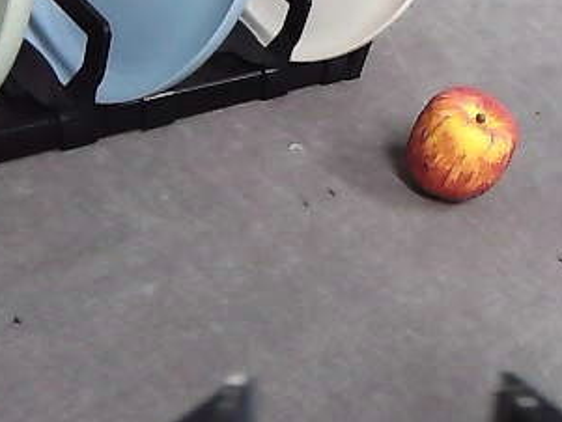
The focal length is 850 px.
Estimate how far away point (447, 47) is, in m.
0.764
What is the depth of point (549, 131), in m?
0.710
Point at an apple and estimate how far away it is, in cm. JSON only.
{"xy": [463, 139], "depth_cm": 55.4}
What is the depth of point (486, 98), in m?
0.581
